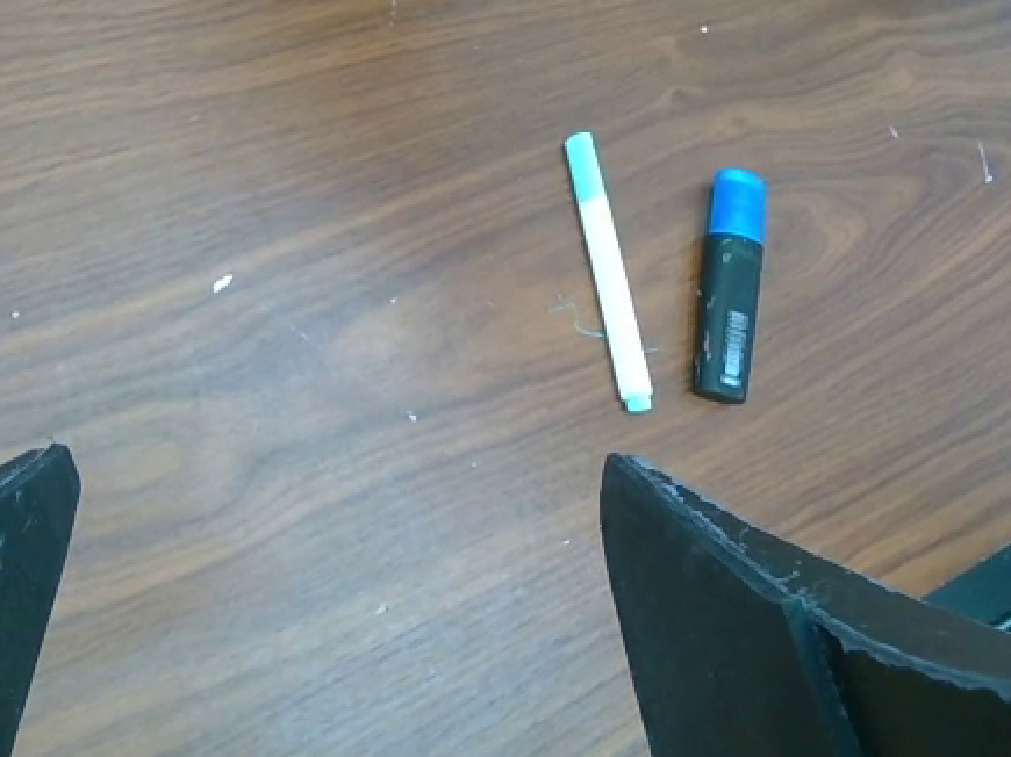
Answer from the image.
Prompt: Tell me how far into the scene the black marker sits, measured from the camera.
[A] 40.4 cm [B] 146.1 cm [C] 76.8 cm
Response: [A]

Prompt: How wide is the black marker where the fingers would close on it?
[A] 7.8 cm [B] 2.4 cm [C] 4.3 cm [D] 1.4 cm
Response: [B]

